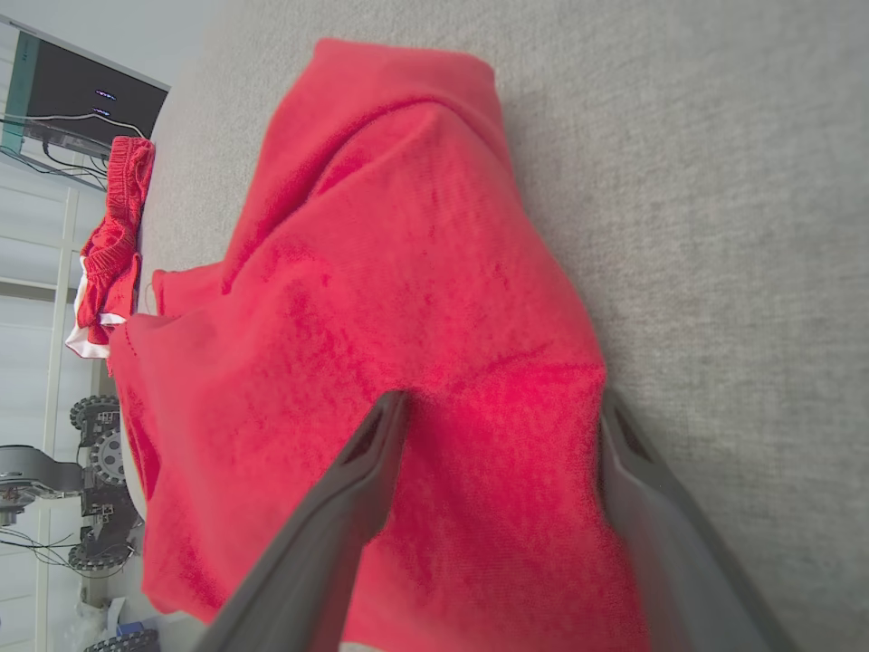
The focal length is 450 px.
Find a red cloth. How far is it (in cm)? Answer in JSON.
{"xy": [386, 286], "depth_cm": 9.8}
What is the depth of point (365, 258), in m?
0.098
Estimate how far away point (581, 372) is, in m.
0.090
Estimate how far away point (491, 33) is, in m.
0.116
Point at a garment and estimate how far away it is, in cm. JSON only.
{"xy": [112, 261], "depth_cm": 39.0}
